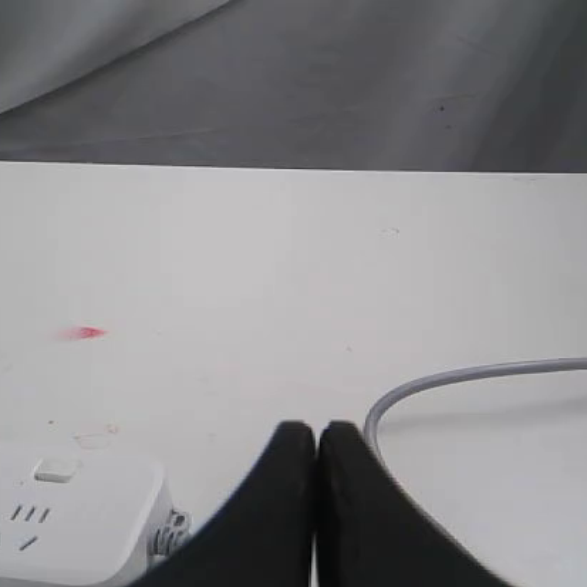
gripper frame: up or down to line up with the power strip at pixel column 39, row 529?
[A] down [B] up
A
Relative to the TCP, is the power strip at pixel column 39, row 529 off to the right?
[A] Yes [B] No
B
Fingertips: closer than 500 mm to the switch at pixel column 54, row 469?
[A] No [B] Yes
B
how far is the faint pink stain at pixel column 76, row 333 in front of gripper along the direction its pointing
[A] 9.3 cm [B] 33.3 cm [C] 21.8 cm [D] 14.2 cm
B
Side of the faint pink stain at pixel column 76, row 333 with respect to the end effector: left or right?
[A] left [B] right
A
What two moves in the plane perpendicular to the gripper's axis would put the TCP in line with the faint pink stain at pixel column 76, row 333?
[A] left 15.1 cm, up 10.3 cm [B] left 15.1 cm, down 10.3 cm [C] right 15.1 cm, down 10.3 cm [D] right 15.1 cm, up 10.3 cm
B
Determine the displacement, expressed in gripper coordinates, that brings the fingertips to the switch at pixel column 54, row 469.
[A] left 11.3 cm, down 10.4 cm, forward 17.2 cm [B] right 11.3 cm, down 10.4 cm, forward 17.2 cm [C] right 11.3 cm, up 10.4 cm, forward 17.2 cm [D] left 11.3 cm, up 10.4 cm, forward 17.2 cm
A
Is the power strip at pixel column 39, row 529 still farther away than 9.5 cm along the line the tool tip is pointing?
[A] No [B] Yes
B
